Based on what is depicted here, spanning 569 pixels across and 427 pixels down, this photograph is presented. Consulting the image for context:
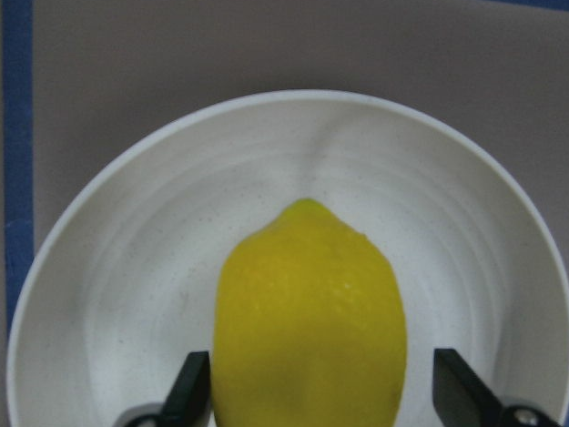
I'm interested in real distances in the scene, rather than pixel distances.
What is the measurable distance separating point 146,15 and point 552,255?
17.1 cm

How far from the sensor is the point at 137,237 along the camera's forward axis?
5.99 inches

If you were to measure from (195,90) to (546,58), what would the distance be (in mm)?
139

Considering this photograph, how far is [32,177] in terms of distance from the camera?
0.501ft

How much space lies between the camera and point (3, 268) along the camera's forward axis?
15.6cm

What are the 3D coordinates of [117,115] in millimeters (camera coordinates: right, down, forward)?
(-60, -35, 153)

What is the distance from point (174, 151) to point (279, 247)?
0.054 metres

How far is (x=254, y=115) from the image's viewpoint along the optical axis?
142mm

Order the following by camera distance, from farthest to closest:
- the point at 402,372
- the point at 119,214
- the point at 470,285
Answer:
the point at 470,285 → the point at 119,214 → the point at 402,372

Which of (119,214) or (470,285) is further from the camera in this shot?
(470,285)

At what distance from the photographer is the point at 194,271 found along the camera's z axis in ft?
0.523

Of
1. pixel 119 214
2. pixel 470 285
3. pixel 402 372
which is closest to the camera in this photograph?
pixel 402 372

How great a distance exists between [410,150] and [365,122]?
20 mm

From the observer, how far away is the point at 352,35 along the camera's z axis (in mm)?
158

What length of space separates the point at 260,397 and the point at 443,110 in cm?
12.5

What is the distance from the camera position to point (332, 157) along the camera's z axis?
156 mm

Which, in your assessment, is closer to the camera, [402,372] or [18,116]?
[402,372]

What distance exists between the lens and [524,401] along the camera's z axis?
0.166 m

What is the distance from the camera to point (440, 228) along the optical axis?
0.164 meters

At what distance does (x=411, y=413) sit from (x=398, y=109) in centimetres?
12.4

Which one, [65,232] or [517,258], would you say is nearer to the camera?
[65,232]

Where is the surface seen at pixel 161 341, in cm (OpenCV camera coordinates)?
(-4.7, 4.9, 16.1)

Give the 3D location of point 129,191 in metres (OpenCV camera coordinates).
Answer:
(-0.052, -0.007, 0.142)
